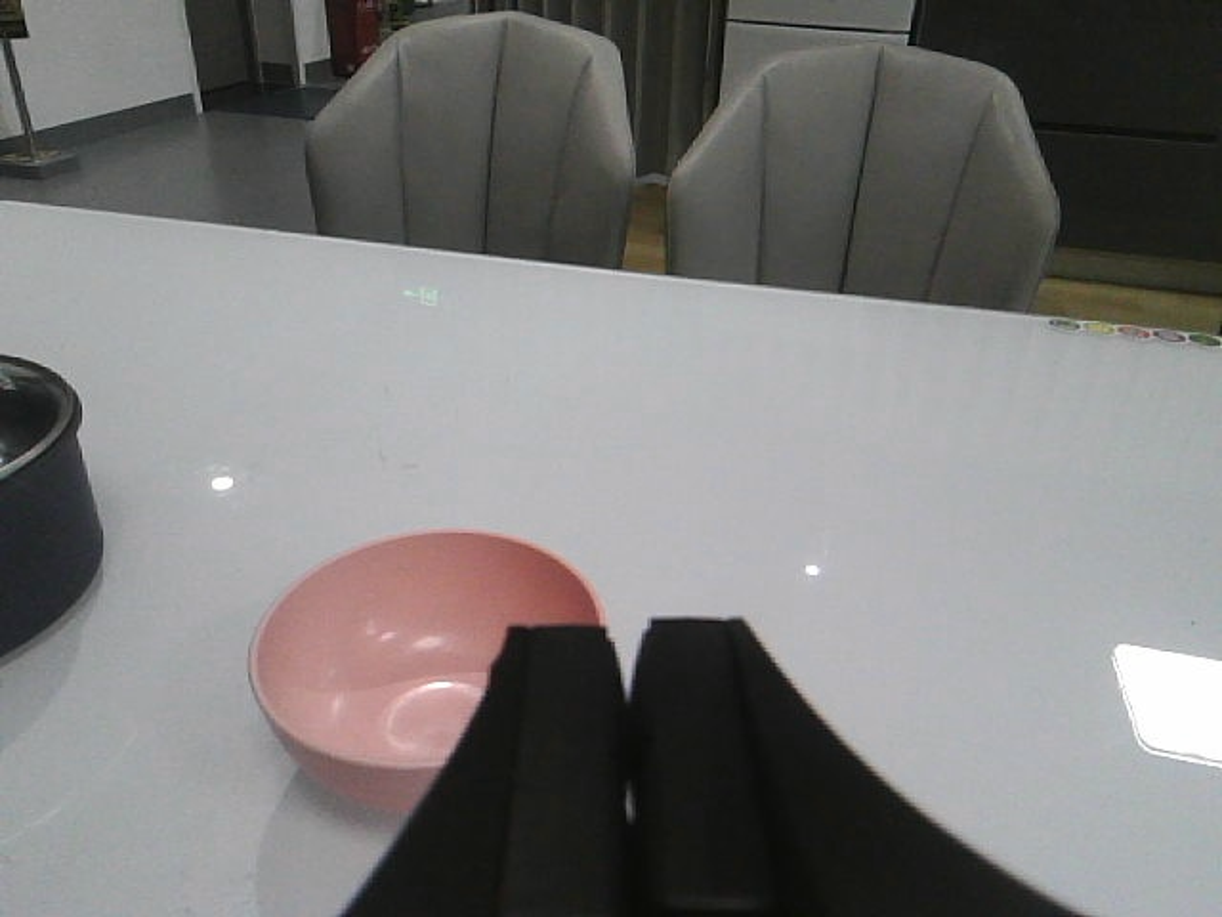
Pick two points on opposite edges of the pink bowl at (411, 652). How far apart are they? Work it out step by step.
Real span ≈ 13.0 cm
Edges: (292, 756), (514, 540)
Apparent span = √((514 - 292)² + (756 - 540)²) = 310 px
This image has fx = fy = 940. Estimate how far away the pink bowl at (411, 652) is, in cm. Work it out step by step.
Distance = focal length × real span / apparent span = 940 × 13.0 / 310 = 39.4 cm
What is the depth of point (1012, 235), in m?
1.128
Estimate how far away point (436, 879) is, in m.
0.070
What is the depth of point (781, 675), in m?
0.100
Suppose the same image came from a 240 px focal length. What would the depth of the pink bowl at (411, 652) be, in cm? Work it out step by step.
Distance = focal length × real span / apparent span = 240 × 13.0 / 310 = 10.1 cm
